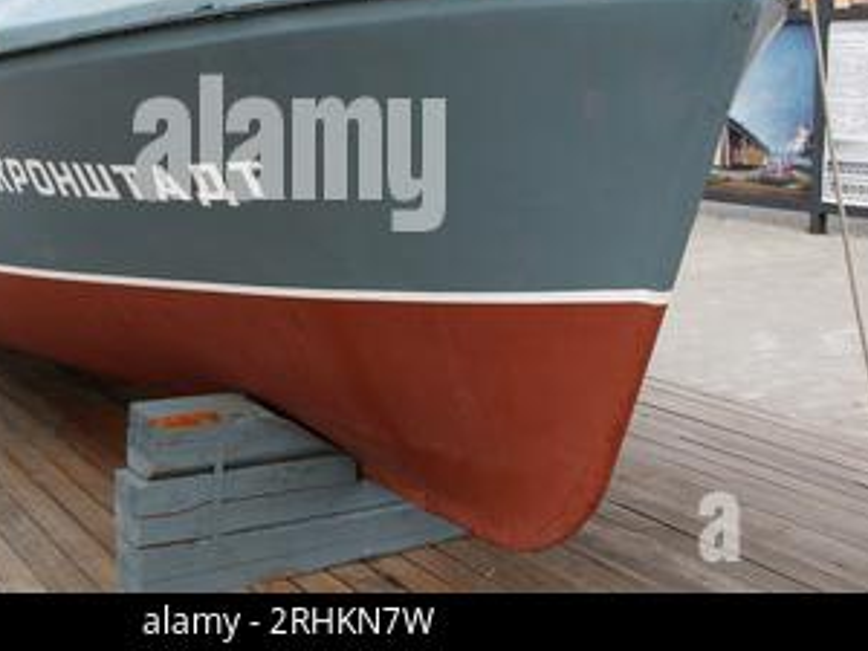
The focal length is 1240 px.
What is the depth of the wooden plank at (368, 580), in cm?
329.7
